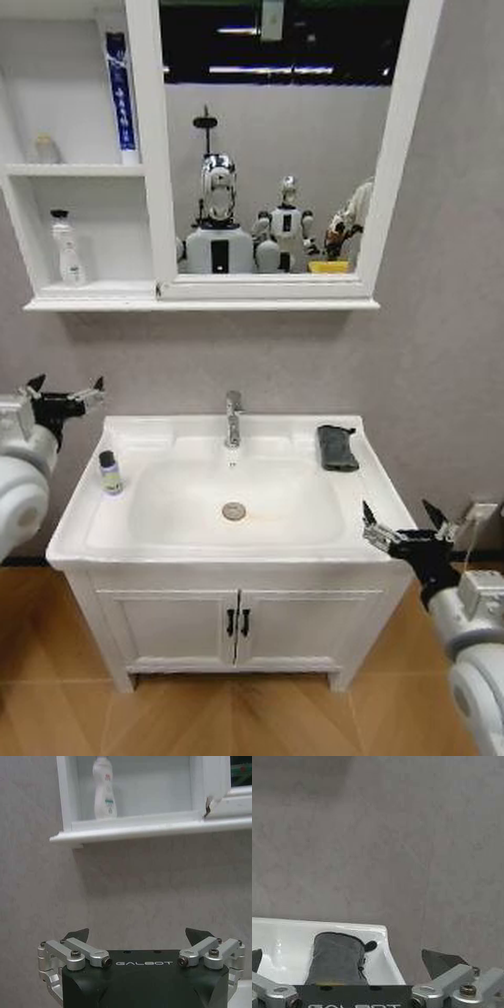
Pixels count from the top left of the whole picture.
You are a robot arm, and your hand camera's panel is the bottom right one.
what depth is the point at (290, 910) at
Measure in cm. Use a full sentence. The point at (290, 910) has a depth from the camera of 66.7 cm.
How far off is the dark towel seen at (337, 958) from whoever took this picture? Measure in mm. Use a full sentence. The estimated depth of the dark towel seen at (337, 958) from the camera is 561 mm.
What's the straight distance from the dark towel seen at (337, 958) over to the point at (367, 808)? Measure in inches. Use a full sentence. The segment joining the dark towel seen at (337, 958) and the point at (367, 808) has a length of 11.5 in.
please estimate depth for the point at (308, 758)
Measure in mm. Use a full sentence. The distance between the lens and the point at (308, 758) is 613 mm.
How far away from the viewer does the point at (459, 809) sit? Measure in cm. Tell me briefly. The point at (459, 809) is at a depth of 69.2 cm.
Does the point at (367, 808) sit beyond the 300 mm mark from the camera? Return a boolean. True
